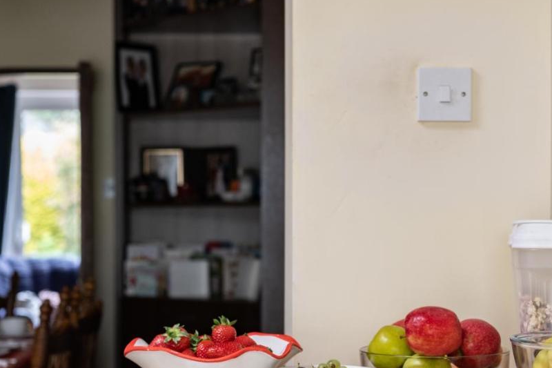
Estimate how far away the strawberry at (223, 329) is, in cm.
124.6
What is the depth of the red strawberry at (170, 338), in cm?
124.9
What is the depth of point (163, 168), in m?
4.457
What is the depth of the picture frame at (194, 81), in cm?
432.4
